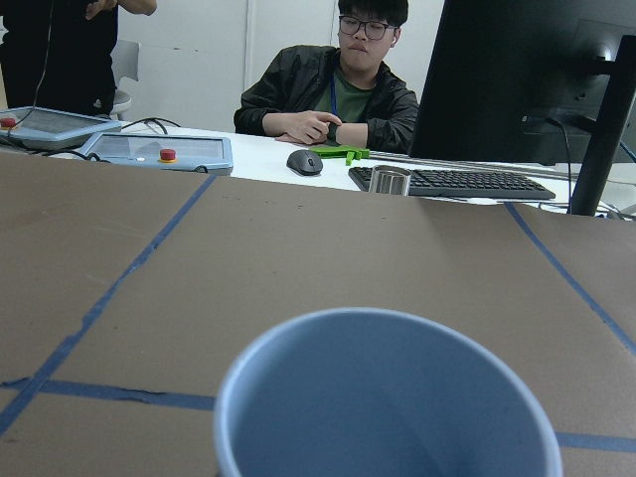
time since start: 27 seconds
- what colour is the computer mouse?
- the mouse is black.
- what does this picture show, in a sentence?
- it shows a brown work surface with tape lines and a pale blue object up close, with a person sitting at a computer desk behind it.
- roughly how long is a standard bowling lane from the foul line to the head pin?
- it's about 60 feet, or roughly 18 metres.
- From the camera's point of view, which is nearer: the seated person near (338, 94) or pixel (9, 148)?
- Pixel (9, 148).
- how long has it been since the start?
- 27 seconds
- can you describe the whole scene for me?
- a pale blue rounded object is close to the camera, over a brown surface marked with blue tape. behind it there's a white desk with a keyboard, a mouse, a monitor and a couple of light blue devices with red buttons. someone in glasses sits at the desk, and another person is partly visible on the left.
